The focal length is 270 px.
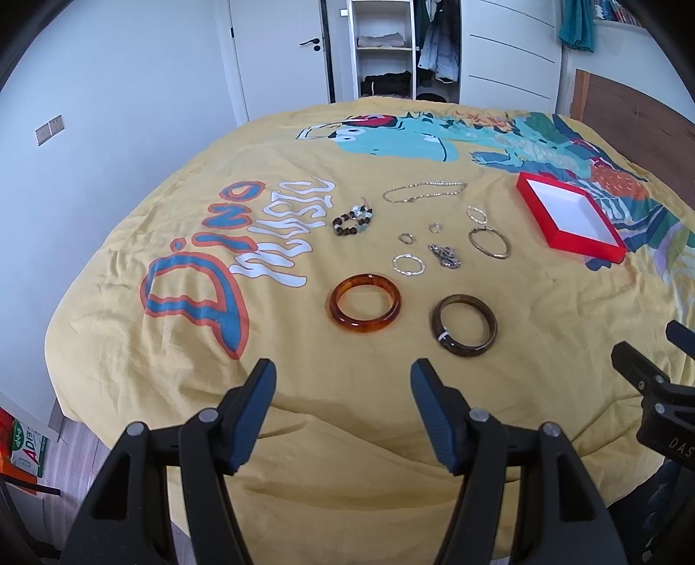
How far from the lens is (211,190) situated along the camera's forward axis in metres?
0.529

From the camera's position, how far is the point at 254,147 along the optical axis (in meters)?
0.700

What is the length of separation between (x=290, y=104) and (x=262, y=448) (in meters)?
2.369

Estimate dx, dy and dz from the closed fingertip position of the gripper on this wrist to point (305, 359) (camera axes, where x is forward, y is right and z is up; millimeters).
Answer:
(117, -37, -28)

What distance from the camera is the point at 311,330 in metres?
0.268

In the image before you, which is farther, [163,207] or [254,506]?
[163,207]

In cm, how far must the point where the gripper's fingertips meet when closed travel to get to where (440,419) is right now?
6.3

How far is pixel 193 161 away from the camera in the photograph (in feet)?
2.569

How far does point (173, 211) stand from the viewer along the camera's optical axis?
1.620 feet

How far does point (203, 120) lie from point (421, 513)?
7.857 feet

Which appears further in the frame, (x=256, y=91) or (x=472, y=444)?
(x=256, y=91)

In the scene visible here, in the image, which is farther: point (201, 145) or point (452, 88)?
point (201, 145)

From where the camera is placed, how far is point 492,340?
0.244 m

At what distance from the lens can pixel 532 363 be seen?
22.4 centimetres

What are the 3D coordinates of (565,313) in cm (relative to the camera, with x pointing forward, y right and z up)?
(25.7, 28.7, -2.7)

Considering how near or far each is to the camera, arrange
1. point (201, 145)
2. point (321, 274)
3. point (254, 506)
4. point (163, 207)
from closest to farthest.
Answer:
point (254, 506)
point (321, 274)
point (163, 207)
point (201, 145)

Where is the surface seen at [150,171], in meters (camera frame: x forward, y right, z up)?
(1.223, -1.216, 0.765)

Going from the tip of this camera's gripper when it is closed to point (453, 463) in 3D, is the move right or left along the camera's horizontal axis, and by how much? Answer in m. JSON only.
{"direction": "right", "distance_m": 0.032}

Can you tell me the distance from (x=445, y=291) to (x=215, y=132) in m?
2.315

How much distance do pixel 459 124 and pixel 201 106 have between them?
1.889 metres

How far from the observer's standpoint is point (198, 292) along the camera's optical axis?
30.8 cm

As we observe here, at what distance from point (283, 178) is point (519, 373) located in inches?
20.74

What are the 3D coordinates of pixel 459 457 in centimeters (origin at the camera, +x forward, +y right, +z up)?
(6.0, 3.3, -4.7)

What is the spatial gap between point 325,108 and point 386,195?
3.027ft

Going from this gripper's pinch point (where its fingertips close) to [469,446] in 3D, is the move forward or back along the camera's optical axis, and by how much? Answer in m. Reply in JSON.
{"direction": "back", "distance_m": 0.067}

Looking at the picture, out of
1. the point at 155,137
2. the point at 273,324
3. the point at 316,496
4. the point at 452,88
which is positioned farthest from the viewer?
the point at 452,88

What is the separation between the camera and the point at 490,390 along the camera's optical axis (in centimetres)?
21.4
